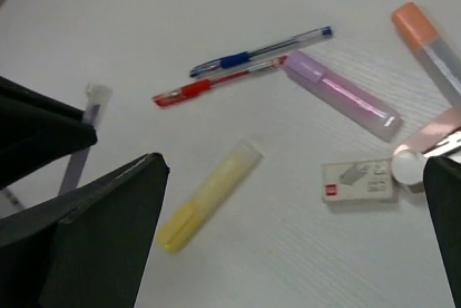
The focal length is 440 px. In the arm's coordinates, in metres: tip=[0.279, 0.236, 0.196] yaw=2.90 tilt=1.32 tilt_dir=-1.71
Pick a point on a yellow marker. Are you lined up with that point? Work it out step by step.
Yellow marker: at (218, 185)
Going straight down, the gripper lands at: (399, 240)
Error right in the picture ~ -0.148 m
Error up in the picture ~ 0.051 m
Picture right, in the arm's axes = (cos(yaw), sin(yaw)) = (cos(2.90), sin(2.90)) = (-0.971, 0.239)
Picture up, in the arm's axes = (-sin(yaw), cos(yaw)) = (-0.239, -0.971)
Move = error right * picture right + error up * picture up = -0.148 * (-0.971, 0.239) + 0.051 * (-0.239, -0.971) = (0.132, -0.085) m
Goal = tip + move = (0.279, 0.236) + (0.132, -0.085) = (0.411, 0.151) m
Distance to move = sqrt(0.132**2 + (-0.085)**2) = 0.157 m
Lined up (within 0.02 m)? 0.157 >= 0.02, so no
